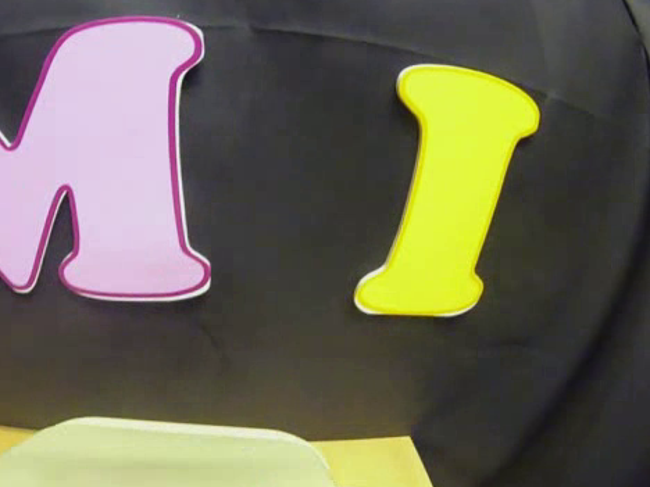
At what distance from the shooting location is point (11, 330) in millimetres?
387

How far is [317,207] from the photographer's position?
40.9 cm

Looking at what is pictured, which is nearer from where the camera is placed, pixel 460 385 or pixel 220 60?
pixel 220 60

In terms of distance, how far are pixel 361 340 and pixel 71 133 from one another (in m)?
0.38

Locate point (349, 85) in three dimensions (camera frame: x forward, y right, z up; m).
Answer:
(0.369, 0.034, 0.153)

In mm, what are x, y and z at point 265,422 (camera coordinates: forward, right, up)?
(551, -66, -267)

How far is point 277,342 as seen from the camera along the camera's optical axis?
0.47 m

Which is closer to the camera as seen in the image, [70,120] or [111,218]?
[70,120]

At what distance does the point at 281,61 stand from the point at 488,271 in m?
0.32

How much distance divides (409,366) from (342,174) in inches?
11.34

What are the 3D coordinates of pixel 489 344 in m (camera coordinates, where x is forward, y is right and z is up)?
(0.550, 0.229, -0.130)

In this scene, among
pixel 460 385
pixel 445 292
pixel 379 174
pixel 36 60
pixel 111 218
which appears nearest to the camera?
pixel 36 60

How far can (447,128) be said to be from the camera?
0.40 meters

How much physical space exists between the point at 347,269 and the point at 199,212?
158 mm

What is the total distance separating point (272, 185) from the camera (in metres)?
0.39

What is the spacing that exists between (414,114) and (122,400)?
495 mm

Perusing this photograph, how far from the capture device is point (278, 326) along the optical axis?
46.2cm

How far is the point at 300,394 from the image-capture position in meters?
0.53

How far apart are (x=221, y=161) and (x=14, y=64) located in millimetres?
202

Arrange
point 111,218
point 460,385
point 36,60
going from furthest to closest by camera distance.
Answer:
point 460,385 > point 111,218 > point 36,60

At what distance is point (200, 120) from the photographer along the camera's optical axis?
34.9 centimetres

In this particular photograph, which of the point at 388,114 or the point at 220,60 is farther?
the point at 388,114

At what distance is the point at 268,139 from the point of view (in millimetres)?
372
